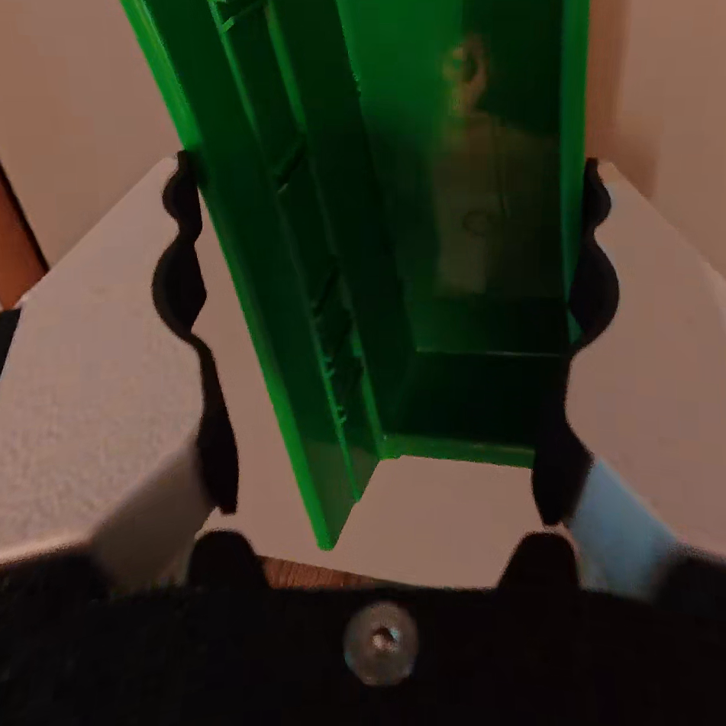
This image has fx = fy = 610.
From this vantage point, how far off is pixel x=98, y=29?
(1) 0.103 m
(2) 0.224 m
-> (2)
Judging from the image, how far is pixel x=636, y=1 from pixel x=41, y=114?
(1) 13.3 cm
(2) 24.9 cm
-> (2)
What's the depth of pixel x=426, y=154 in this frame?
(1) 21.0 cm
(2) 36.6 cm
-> (1)
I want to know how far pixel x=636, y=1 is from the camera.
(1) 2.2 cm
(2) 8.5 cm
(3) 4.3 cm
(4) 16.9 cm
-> (4)
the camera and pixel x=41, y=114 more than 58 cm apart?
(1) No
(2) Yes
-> (1)
